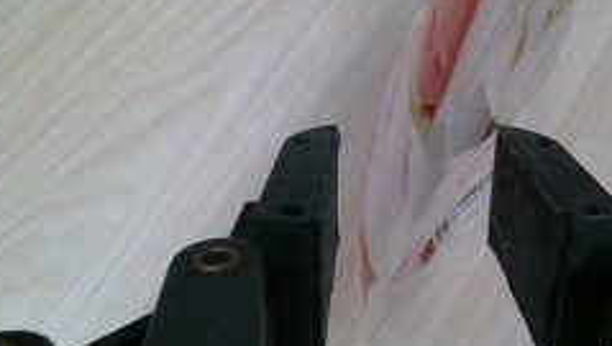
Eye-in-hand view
camera to point (x=129, y=308) distance pls
Roughly is fine. Use a full sentence.
From the viewpoint of this photo, point (x=129, y=308) is 20 centimeters away.
what depth is point (x=364, y=62) at
Roughly is fine. Use a full sentence.
The distance from the camera to point (x=364, y=62) is 25 centimeters.
Find the distance between point (x=467, y=331) and the camera. Roughly is fine. Use a full sentence.
From the lens, point (x=467, y=331) is about 19 centimeters away.
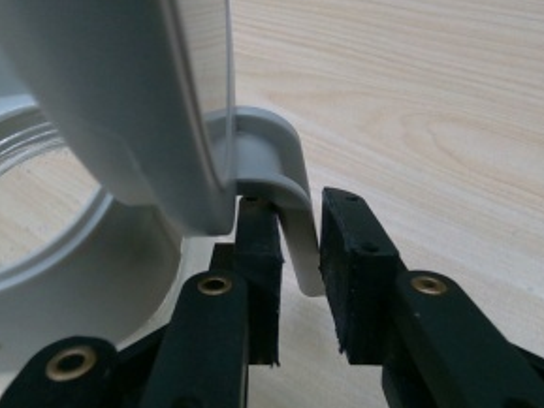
camera to point (x=477, y=115) distance pls
Roughly is fine. Use a full sentence.
From the viewpoint of this photo, point (x=477, y=115) is 21 centimeters away.
what depth is point (x=162, y=386) at
Roughly is fine. Use a full sentence.
The distance from the camera to point (x=162, y=386) is 5 centimeters.
Find the distance between point (x=447, y=179) and the camera. Roughly is fine. Use a full sentence.
From the lens, point (x=447, y=179) is about 19 centimeters away.
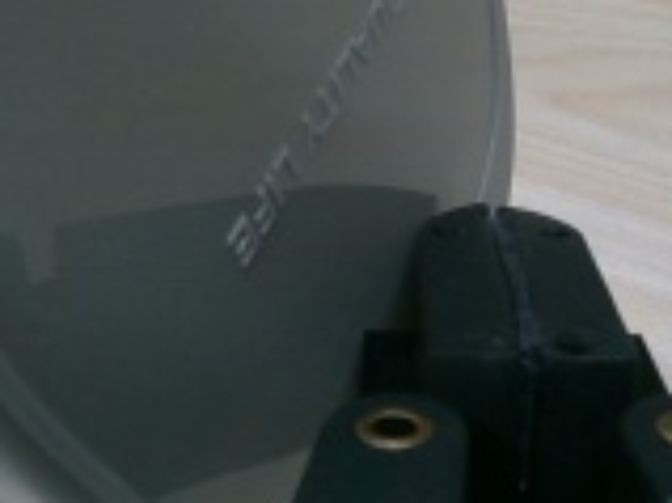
camera to point (x=619, y=73) distance pls
Roughly is fine. Use a full sentence.
From the viewpoint of this photo, point (x=619, y=73) is 27 centimeters away.
what depth is point (x=560, y=133) at
Roughly is fine. Use a full sentence.
The distance from the camera to point (x=560, y=133) is 26 centimeters.
Find the distance between point (x=547, y=479) and the camera. Roughly is fine. Use a full sentence.
From the lens, point (x=547, y=479) is about 8 centimeters away.
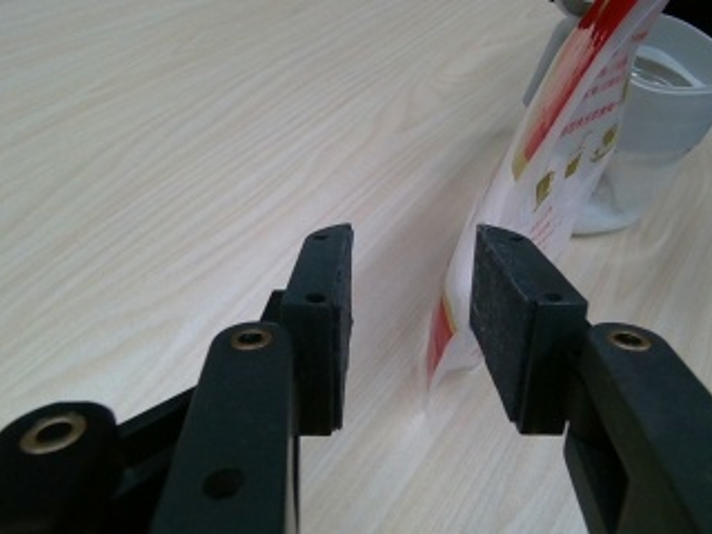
camera to point (x=292, y=245) distance pls
Roughly is fine. Use a full sentence.
From the viewpoint of this photo, point (x=292, y=245) is 27 centimeters away.
what depth is point (x=495, y=163) at
Roughly is fine. Use a full sentence.
The distance from the camera to point (x=495, y=163) is 33 centimeters.
Find the distance between point (x=457, y=143) and the camera. Roughly is fine. Use a full sentence.
From the lens, point (x=457, y=143) is about 34 centimeters away.
